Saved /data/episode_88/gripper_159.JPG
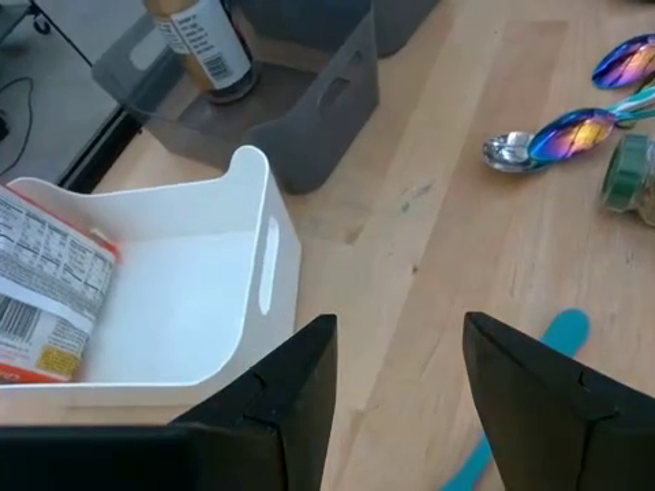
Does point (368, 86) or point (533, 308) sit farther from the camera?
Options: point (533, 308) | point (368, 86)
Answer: point (368, 86)
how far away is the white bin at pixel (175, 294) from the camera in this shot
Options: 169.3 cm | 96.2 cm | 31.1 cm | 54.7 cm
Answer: 31.1 cm
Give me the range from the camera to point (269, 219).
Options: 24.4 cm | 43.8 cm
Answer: 24.4 cm
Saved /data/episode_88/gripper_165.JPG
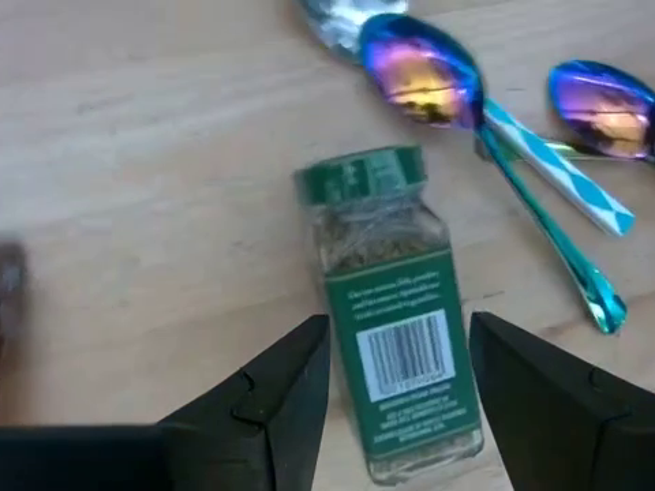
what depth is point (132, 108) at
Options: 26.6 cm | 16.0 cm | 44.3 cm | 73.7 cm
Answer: 16.0 cm
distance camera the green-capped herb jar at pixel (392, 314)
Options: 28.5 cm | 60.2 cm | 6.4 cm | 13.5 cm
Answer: 13.5 cm
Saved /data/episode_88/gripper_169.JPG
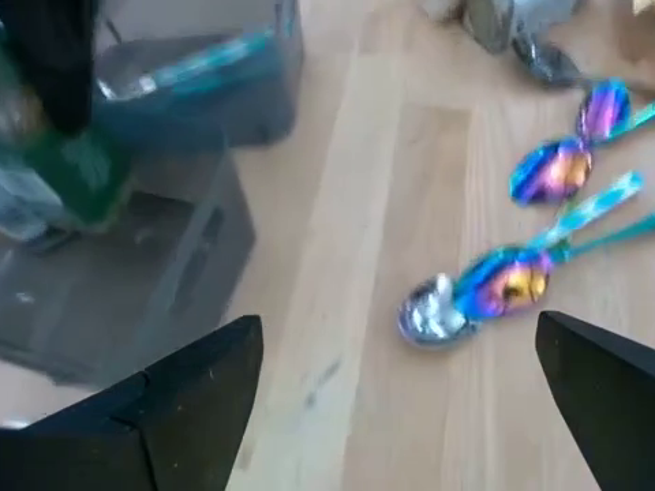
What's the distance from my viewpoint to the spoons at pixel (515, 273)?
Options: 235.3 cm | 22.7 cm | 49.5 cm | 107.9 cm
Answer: 22.7 cm
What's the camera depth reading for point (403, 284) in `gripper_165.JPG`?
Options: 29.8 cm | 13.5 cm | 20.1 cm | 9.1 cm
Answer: 13.5 cm
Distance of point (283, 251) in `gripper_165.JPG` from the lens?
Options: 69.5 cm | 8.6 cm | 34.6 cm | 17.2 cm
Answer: 17.2 cm
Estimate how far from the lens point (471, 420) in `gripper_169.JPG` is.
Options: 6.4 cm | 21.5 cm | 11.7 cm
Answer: 21.5 cm
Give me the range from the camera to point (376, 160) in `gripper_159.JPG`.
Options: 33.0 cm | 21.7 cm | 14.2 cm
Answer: 33.0 cm
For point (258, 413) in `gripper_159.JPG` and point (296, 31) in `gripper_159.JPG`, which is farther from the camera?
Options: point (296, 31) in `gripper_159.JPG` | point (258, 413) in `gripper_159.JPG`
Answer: point (296, 31) in `gripper_159.JPG`
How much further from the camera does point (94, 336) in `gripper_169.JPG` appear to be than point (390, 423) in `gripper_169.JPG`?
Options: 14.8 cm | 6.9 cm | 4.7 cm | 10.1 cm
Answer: 4.7 cm
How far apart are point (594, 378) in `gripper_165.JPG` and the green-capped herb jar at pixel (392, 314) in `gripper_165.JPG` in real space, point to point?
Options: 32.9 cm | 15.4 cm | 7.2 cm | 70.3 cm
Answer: 7.2 cm
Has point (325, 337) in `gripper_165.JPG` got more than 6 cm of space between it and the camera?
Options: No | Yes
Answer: Yes
